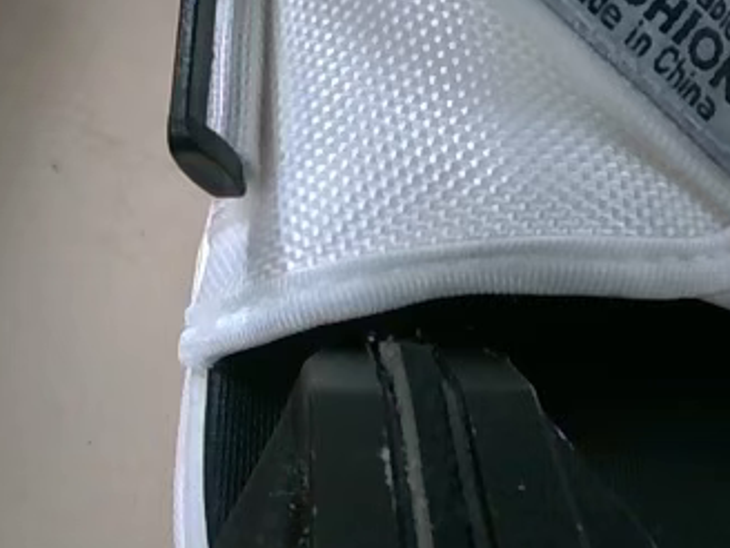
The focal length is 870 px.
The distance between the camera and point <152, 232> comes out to 6.2 inches.
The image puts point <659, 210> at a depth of 3.6 inches.
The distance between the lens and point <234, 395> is 4.0 inches.
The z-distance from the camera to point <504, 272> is 3.5 inches.
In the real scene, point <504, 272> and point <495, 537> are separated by 1.4 inches, point to point.
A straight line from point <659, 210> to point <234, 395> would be 2.0 inches long.
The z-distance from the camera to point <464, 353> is 3.3 inches.
